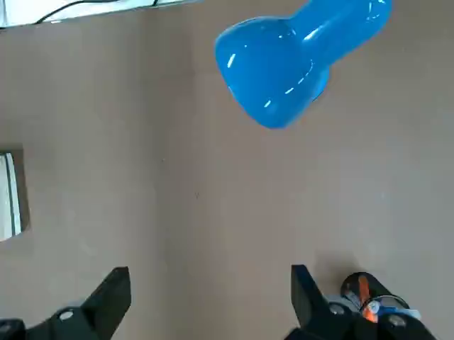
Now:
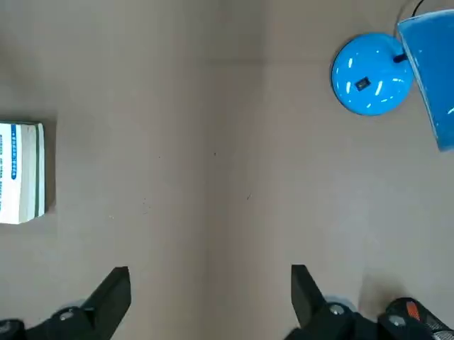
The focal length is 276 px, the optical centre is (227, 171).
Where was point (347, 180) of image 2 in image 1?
[285, 168]
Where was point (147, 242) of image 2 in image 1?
[114, 247]
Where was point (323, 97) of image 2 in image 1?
hidden
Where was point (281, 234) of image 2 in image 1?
[232, 225]
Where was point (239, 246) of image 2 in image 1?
[195, 241]
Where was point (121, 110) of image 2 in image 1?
[76, 132]
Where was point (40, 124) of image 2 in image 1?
[8, 153]
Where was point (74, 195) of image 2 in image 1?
[45, 212]
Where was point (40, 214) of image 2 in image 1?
[17, 233]
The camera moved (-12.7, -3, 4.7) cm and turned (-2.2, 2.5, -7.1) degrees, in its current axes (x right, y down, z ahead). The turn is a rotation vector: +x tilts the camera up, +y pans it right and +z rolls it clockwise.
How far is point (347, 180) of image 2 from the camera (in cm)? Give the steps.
In image 1: (285, 168)
Lens distortion: small
Corrected for the turn = (285, 168) rotated by (2.2, -2.5, 7.1) degrees = (273, 164)
Disparity in x = 273 - 347 = -74 px
Pixels from centre = 273 - 227 = 46 px
Depth = (focal length · move right - pixels from centre · move ahead) / disparity = (276 · (-12.7) - 46 · 4.7) / (-74) = (-3505.2 - 216.2) / (-74) = -3721.4 / (-74) = 50.3 cm
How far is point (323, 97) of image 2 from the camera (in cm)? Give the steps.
In image 1: hidden, so can't triangulate
Depth ≈ 48.7 cm
